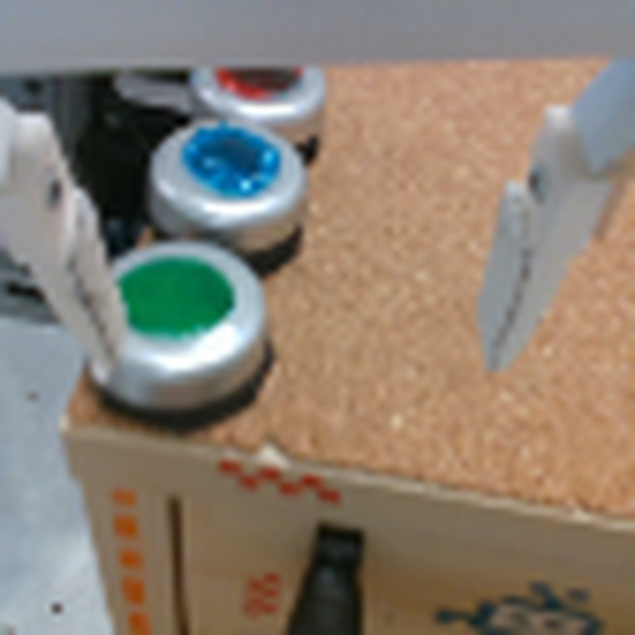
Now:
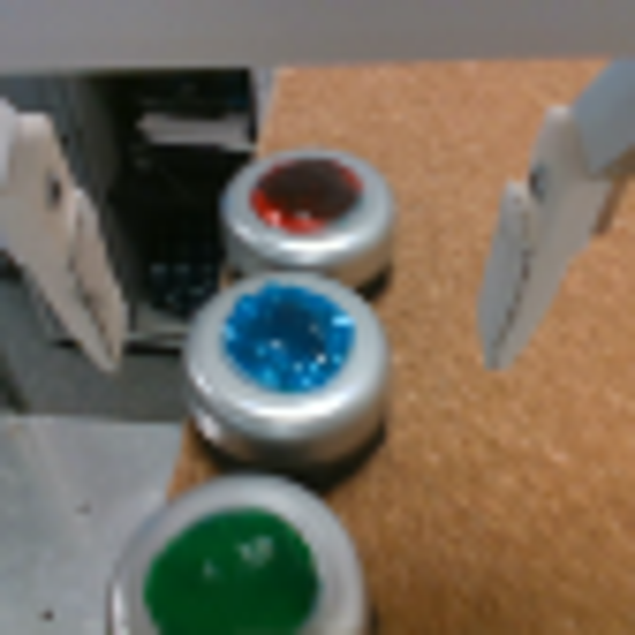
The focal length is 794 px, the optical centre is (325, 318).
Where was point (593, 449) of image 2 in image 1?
[451, 275]
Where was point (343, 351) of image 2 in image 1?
[271, 172]
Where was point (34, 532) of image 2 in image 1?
out of view
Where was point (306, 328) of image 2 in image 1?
[244, 155]
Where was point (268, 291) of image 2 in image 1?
[218, 128]
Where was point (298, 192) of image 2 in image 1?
[249, 69]
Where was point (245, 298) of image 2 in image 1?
[200, 131]
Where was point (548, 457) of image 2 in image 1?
[417, 277]
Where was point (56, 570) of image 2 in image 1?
[6, 448]
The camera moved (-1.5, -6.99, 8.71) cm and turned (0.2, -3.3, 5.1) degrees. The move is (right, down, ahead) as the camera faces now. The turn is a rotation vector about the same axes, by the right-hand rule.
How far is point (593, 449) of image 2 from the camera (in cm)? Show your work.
Same point in image 1: (451, 275)
Lens distortion: small
With the camera's turn undone = (451, 275) rotated by (-0.2, 3.3, -5.1) degrees = (494, 264)
Parallax in y = 264 - 449 = -185 px
Pixels from centre = 264 - 318 = -54 px
Depth = (focal length * move down - pixels from centre * move ahead) / parallax = (794 * (-6.99) - (-54) * 8.71) / (-185) = (-5550.06 - (-470.34)) / (-185) = -5079.72 / (-185) = 27.5 cm
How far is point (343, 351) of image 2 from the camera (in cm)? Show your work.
Same point in image 1: (271, 172)
Lens distortion: small
With the camera's turn undone = (271, 172) rotated by (-0.2, 3.3, -5.1) degrees = (304, 179)
Parallax in y = 179 - 351 = -172 px
Pixels from centre = 179 - 318 = -139 px
Depth = (focal length * move down - pixels from centre * move ahead) / parallax = (794 * (-6.99) - (-139) * 8.71) / (-172) = (-5550.06 - (-1210.69)) / (-172) = -4339.37 / (-172) = 25.2 cm
